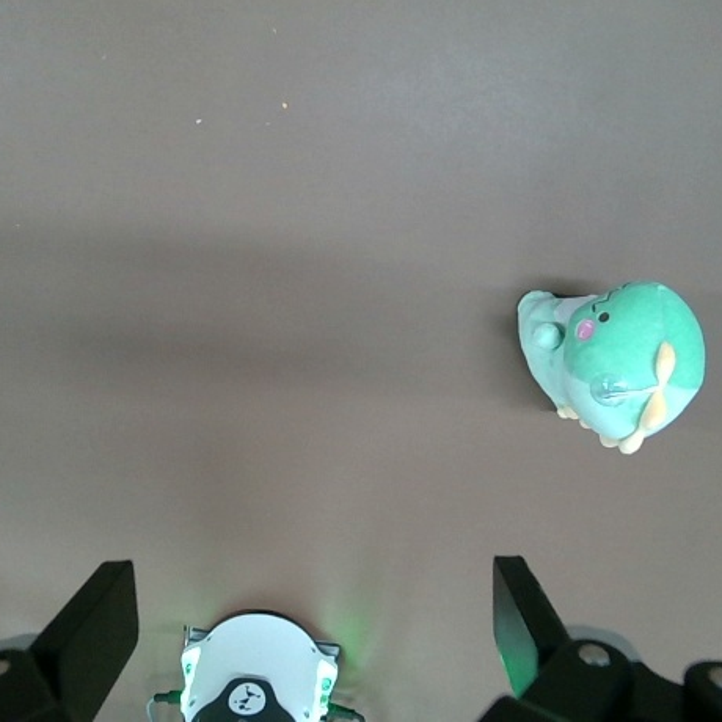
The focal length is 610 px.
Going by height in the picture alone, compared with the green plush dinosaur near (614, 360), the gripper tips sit lower.
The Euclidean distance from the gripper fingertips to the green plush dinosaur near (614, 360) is 13.7 inches.
